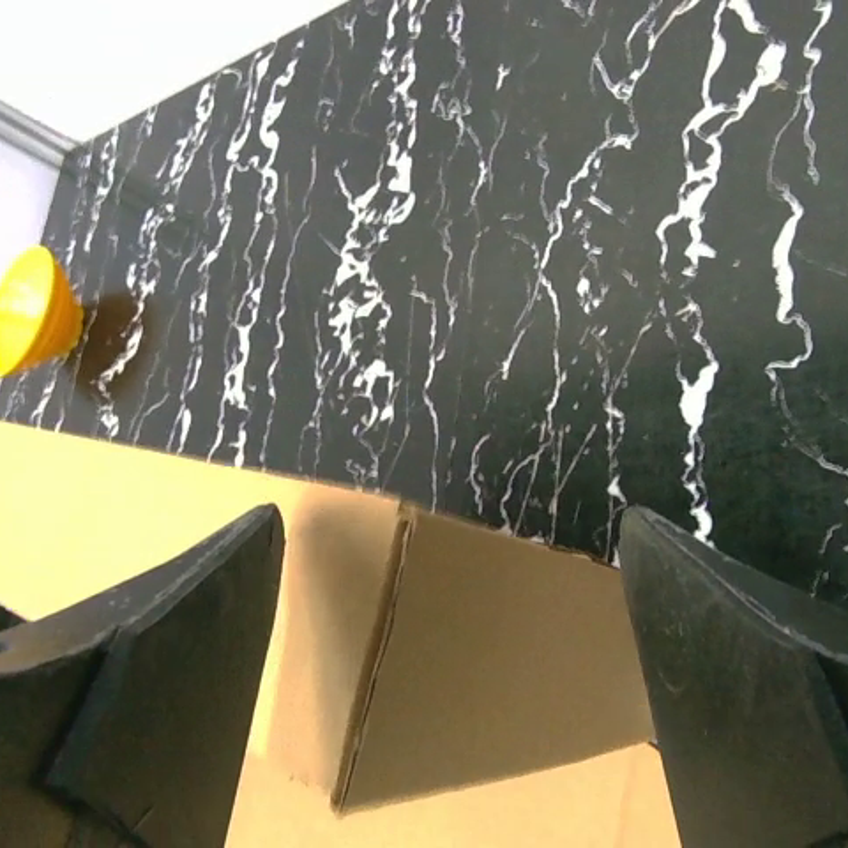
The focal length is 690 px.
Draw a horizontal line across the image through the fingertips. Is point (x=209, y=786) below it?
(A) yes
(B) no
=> (A) yes
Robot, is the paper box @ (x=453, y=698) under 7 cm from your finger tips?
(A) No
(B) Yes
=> (B) Yes
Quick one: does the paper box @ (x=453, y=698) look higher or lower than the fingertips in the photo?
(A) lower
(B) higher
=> (A) lower
